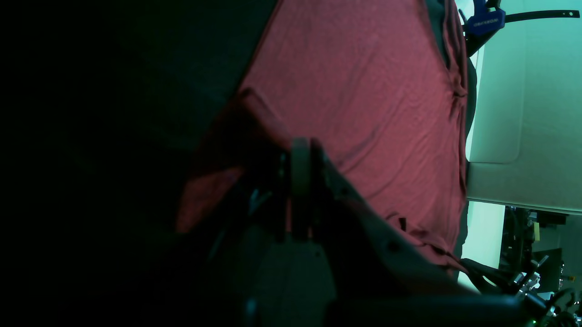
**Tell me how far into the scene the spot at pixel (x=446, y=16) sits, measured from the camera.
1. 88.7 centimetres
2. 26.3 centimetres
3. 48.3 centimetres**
3. 48.3 centimetres

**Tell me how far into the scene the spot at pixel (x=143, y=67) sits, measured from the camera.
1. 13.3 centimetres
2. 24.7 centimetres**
1. 13.3 centimetres

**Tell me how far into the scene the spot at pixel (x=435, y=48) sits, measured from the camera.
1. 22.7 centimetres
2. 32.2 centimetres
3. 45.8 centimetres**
3. 45.8 centimetres

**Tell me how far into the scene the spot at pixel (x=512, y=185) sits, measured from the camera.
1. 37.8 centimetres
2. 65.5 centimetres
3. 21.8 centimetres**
2. 65.5 centimetres

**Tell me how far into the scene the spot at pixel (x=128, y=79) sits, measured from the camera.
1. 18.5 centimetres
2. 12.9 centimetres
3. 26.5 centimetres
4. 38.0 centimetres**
2. 12.9 centimetres

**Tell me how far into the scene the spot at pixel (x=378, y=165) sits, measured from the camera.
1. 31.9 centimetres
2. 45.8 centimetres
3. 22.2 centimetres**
1. 31.9 centimetres

